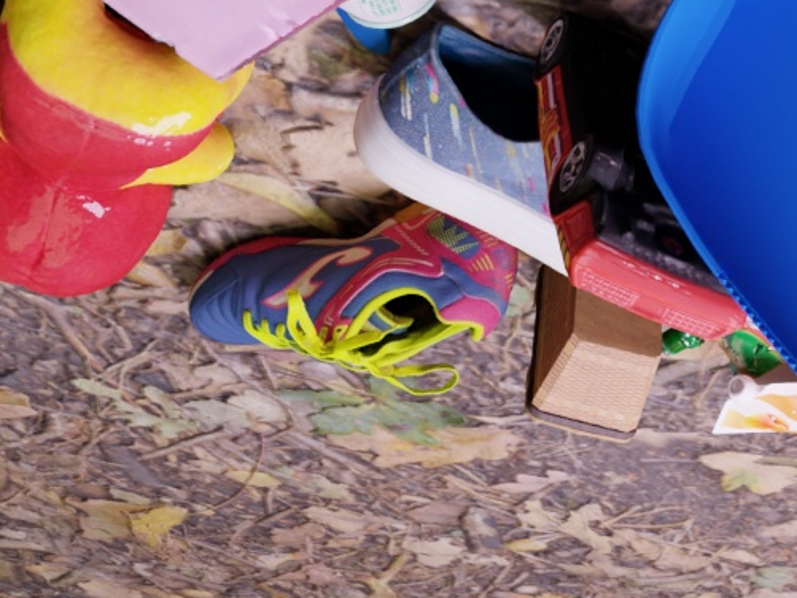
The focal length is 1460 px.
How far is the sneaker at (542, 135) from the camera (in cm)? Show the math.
Edges: (358, 112), (749, 321)
Real size across the view: about 21.2 cm
Apparent size = sqrt((749 - 358)^2 + (321 - 112)^2) = 443 px
Depth = focal length * real size / apparent size = 1460 * 21.2 / 443 = 69.9 cm
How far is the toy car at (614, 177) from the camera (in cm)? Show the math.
Edges: (568, 13), (686, 333)
Real size across the view: about 14.1 cm
Apparent size = sqrt((686 - 568)^2 + (333 - 13)^2) = 341 px
Depth = focal length * real size / apparent size = 1460 * 14.1 / 341 = 60.4 cm
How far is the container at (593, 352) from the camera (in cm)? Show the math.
Edges: (604, 300), (560, 427)
Real size across the view: about 7.3 cm
Apparent size = sqrt((604 - 560)^2 + (427 - 300)^2) = 134 px
Depth = focal length * real size / apparent size = 1460 * 7.3 / 134 = 79.5 cm
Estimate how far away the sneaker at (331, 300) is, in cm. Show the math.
Edges: (223, 254), (495, 327)
Real size across the view: about 16.1 cm
Apparent size = sqrt((495 - 223)^2 + (327 - 254)^2) = 282 px
Depth = focal length * real size / apparent size = 1460 * 16.1 / 282 = 83.4 cm
